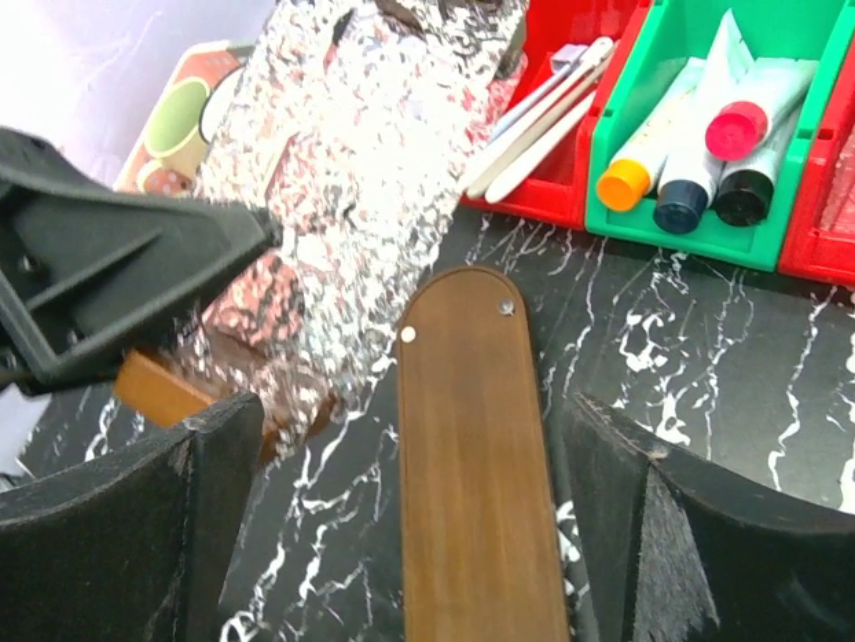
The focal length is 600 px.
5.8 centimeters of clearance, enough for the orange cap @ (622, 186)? yes
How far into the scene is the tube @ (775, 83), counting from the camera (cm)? Estimated at 35.0 centimeters.
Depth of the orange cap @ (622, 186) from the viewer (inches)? 14.3 inches, roughly.
